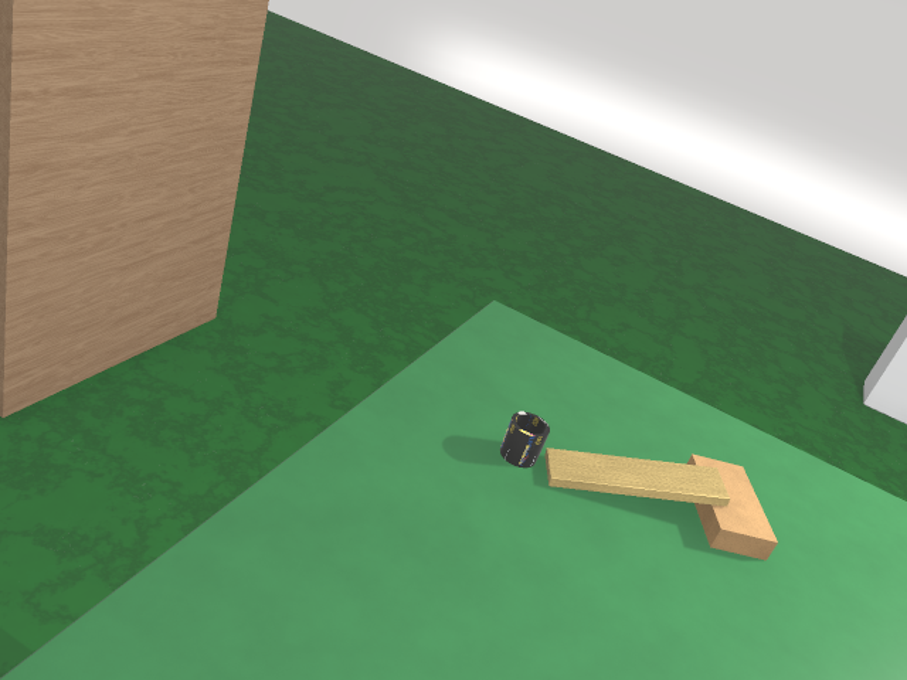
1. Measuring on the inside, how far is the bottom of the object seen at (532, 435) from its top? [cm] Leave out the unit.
3.6
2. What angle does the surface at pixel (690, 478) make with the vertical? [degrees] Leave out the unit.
81
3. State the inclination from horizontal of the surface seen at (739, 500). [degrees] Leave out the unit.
0
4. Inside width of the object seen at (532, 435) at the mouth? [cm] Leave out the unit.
3.3
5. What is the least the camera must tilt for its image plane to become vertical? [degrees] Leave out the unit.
29
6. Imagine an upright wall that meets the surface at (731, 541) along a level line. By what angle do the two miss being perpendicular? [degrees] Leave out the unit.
90
